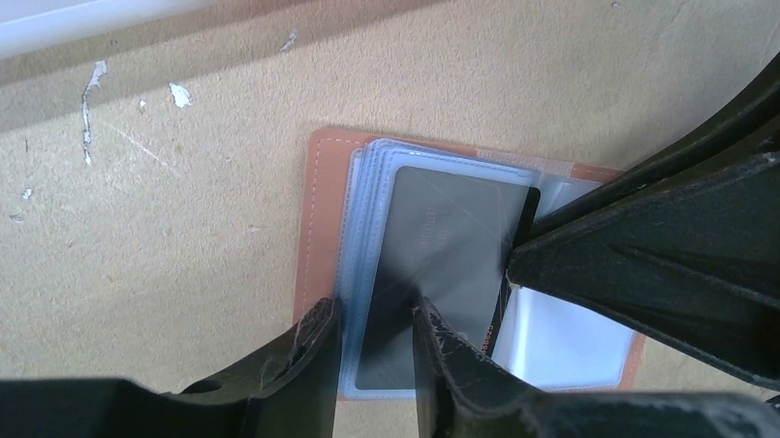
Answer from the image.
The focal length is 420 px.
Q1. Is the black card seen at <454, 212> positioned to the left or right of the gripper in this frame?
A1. Right.

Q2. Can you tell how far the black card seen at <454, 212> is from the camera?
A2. Roughly 0.149 m from the viewpoint.

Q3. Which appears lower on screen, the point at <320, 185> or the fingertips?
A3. In the picture, the fingertips appear lower than the point at <320, 185>.

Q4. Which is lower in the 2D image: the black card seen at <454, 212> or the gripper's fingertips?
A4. In the 2D image, the gripper's fingertips appear lower than the black card seen at <454, 212>.

